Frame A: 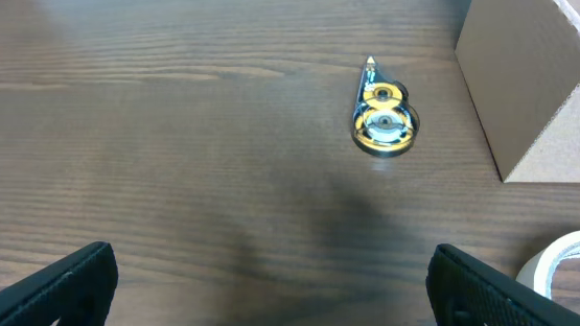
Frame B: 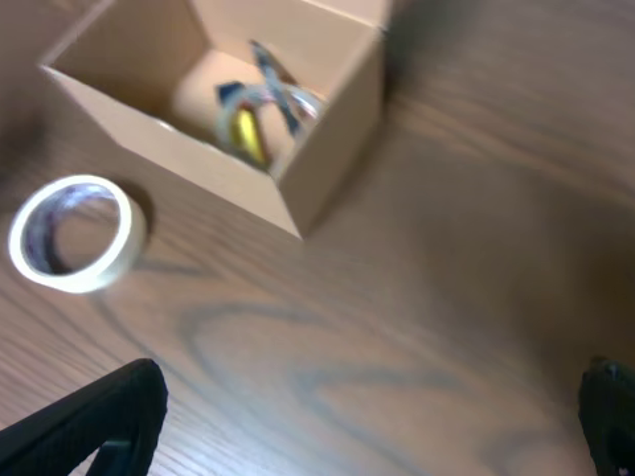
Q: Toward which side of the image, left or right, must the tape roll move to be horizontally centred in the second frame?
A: Right
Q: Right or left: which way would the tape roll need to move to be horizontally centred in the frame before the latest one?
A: Left
